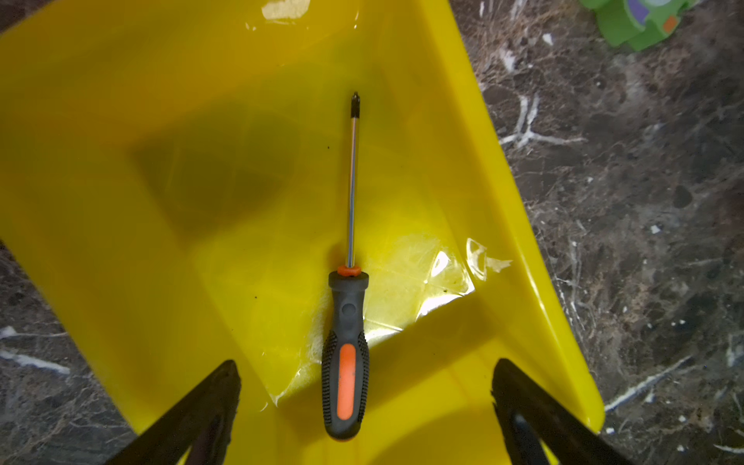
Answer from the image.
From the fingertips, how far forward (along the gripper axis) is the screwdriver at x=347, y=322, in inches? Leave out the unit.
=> 1.8
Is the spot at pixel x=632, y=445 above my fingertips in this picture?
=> No
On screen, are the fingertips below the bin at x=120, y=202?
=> Yes
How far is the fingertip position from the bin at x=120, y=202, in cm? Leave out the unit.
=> 14.5
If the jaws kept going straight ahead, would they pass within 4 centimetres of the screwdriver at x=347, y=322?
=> Yes
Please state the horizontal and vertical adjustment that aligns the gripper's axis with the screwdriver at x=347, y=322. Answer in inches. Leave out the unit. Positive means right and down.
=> -0.4, 0.9
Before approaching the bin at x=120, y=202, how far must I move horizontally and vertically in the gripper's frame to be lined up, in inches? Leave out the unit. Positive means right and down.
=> -4.9, -1.5
